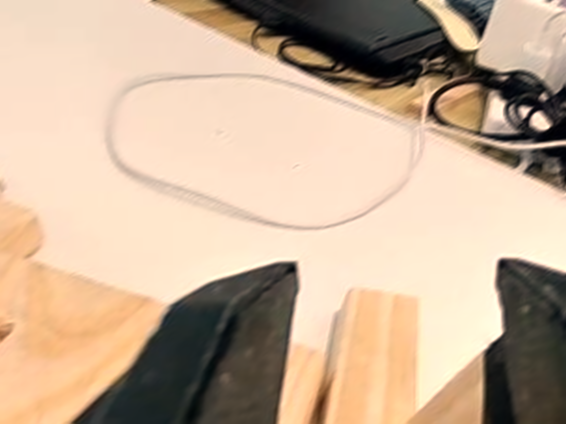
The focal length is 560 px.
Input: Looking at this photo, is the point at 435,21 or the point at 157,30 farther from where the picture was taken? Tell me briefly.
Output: It would be the point at 435,21.
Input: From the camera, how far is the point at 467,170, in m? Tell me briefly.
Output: Looks like 0.421 m.
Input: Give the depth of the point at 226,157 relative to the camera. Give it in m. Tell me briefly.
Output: Maybe 0.377 m.
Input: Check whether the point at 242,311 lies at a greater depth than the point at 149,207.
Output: no
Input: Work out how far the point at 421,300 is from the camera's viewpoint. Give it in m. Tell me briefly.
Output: That's 0.294 m.
